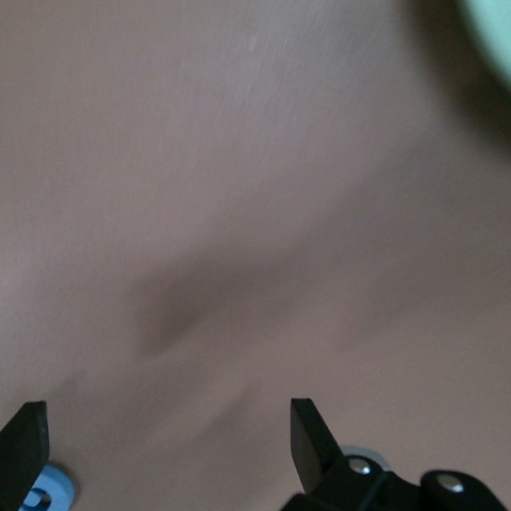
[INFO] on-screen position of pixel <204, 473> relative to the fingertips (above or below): Below
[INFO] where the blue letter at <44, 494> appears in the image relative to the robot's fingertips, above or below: Below
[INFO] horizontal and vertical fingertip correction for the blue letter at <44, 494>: Left 0.065m; down 0.063m
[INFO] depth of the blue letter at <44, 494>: 0.204m
